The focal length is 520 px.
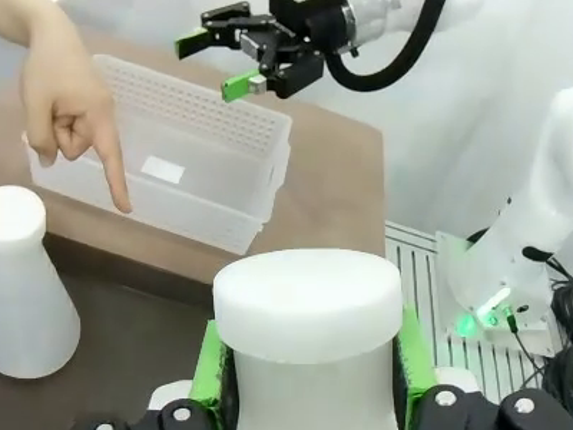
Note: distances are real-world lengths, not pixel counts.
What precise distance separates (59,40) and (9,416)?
323mm

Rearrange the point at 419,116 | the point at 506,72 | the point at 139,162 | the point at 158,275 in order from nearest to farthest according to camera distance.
the point at 158,275
the point at 139,162
the point at 506,72
the point at 419,116

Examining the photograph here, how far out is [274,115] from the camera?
2.268ft

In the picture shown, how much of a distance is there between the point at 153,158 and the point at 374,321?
58.8 cm

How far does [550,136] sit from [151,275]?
591 mm

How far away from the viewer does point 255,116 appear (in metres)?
0.69

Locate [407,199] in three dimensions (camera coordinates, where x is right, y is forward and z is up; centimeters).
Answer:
(42.7, 180.2, 5.2)

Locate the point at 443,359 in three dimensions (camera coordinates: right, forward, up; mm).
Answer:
(242, 761, -224)

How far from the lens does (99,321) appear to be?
476 millimetres

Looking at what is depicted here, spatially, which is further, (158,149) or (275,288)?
(158,149)

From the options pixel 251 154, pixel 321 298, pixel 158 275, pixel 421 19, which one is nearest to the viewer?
pixel 321 298

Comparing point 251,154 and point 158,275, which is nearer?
point 158,275

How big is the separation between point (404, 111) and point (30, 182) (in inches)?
49.55

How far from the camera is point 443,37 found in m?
1.41

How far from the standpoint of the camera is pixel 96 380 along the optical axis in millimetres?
434

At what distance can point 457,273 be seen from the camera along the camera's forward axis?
0.86 m

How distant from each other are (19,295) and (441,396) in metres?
0.34

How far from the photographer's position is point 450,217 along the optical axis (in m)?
1.82

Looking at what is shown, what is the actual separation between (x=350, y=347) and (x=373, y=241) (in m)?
0.58

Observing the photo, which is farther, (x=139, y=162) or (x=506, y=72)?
(x=506, y=72)

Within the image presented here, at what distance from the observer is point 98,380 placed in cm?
43.5

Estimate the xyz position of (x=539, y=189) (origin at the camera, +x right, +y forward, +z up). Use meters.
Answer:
(0.383, 0.725, 0.036)

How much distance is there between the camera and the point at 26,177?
0.57 m
